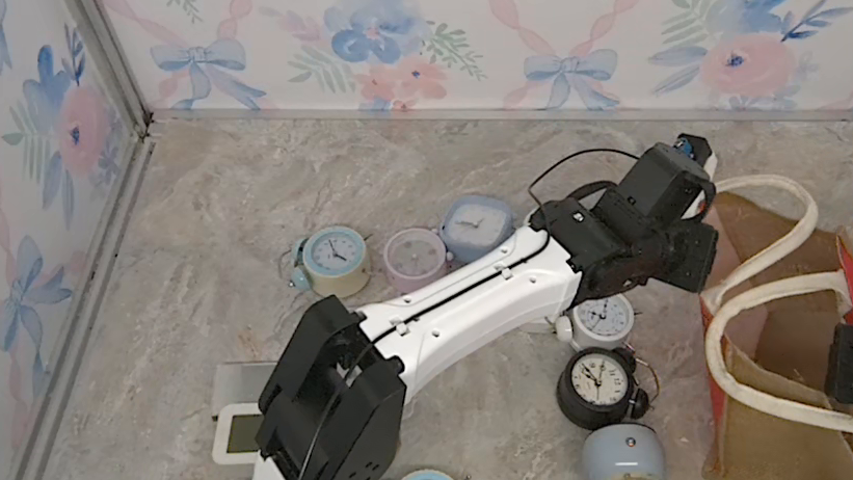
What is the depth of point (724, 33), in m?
1.158
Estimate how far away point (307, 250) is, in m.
1.017
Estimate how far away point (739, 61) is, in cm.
120.3
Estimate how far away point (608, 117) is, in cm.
124.4
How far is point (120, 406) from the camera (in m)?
0.930
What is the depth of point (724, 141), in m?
1.210
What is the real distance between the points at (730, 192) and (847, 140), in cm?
48.7
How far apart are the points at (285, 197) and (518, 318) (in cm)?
62.5
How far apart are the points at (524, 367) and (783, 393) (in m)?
0.346
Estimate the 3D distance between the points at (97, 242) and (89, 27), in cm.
30.9
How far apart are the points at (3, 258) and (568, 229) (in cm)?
69.6
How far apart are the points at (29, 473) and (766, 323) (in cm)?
90.7
